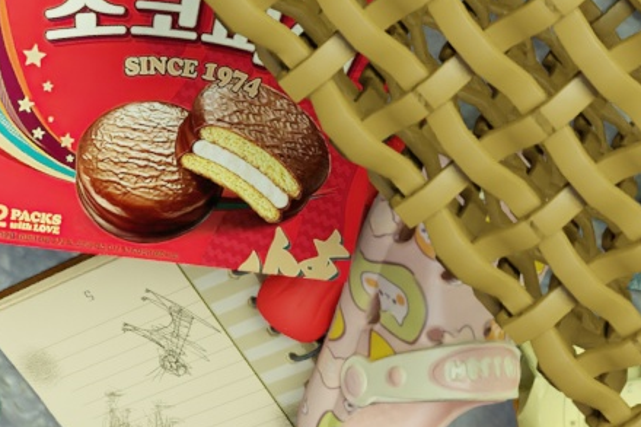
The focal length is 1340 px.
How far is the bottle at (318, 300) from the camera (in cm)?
59.9
